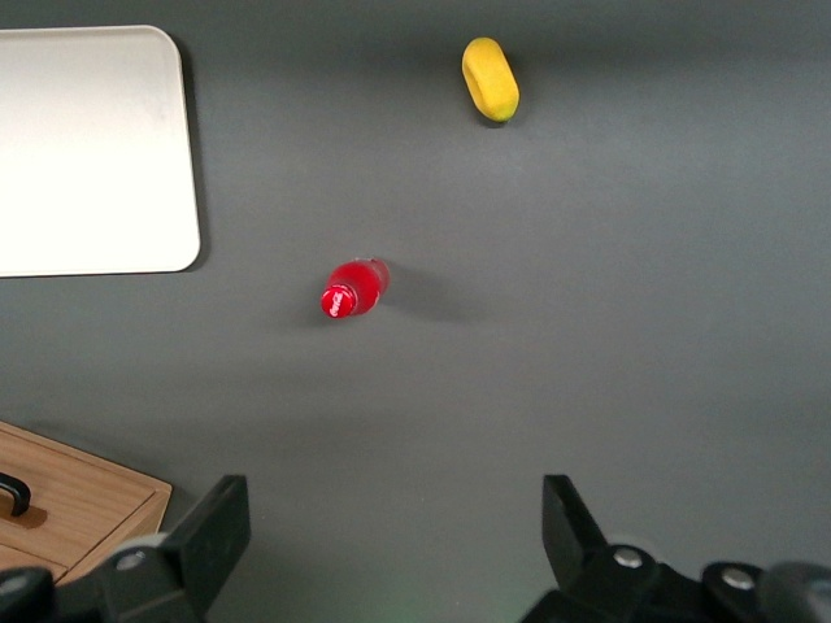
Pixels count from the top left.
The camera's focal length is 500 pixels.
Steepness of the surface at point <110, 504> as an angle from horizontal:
88°
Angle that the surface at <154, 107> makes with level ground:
0°
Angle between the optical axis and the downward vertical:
10°
